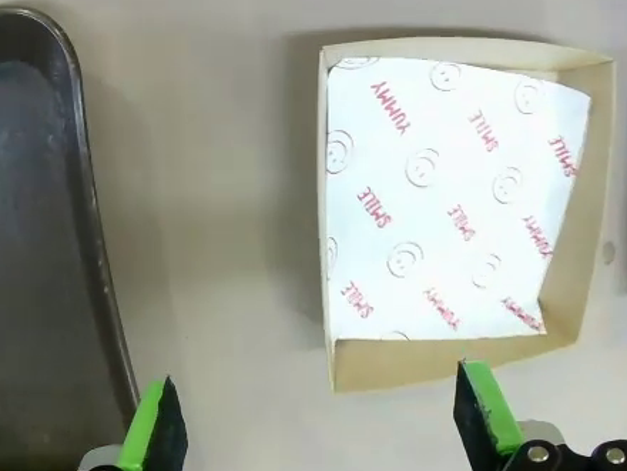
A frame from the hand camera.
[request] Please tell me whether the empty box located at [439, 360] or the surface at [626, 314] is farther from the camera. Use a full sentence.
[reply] Between the empty box located at [439, 360] and the surface at [626, 314], the object deeper in the scene is the surface at [626, 314].
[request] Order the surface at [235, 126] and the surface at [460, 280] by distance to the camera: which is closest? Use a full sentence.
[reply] Looking at the surface at [235, 126] and the surface at [460, 280], what sits nearer the lens is the surface at [235, 126].
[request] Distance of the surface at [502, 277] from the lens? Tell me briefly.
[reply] The depth of the surface at [502, 277] is 24.8 cm.
